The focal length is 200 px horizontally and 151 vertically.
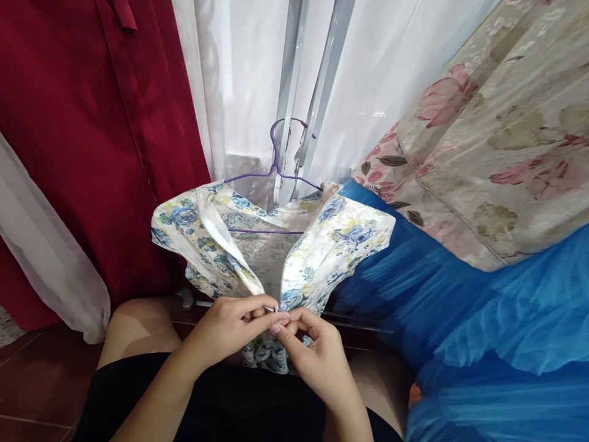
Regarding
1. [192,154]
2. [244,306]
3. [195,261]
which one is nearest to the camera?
[244,306]

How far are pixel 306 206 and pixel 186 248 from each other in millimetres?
227

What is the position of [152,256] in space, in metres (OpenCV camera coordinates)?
(-0.407, 0.136, 0.528)

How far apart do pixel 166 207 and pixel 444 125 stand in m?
0.53

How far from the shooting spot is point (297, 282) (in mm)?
272

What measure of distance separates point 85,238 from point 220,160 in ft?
1.25

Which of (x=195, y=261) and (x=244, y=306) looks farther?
(x=195, y=261)

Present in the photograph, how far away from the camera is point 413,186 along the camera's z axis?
0.40 metres

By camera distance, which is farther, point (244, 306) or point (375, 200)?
point (375, 200)

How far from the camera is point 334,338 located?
246mm

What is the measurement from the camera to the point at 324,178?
0.60 m

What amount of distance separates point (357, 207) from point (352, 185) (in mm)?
222

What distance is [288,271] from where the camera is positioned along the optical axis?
0.27 metres

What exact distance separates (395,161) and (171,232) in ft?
1.59

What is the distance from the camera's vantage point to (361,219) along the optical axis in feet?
1.04

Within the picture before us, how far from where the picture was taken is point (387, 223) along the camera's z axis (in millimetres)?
332

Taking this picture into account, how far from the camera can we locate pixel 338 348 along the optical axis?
0.795 ft

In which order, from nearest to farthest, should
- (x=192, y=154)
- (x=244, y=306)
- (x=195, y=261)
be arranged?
(x=244, y=306) < (x=195, y=261) < (x=192, y=154)

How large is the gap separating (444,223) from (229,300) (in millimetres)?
357

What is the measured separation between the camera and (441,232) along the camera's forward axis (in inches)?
13.23

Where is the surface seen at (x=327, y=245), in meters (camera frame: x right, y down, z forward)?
(0.046, 0.047, 0.291)

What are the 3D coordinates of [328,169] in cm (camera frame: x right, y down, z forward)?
(9.6, -19.9, 58.0)
